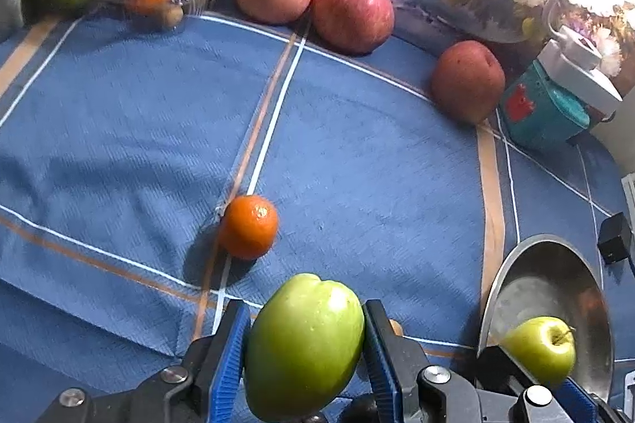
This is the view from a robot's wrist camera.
The loose mandarin located at (248, 225): how wide? No need to be exact. 3 cm.
What depth does the camera see the green apple located at (302, 362) at? No need to be exact. 10 cm.
Tell me how far into the scene the loose mandarin located at (248, 225) sits, measured from the camera. No need to be exact. 18 cm.
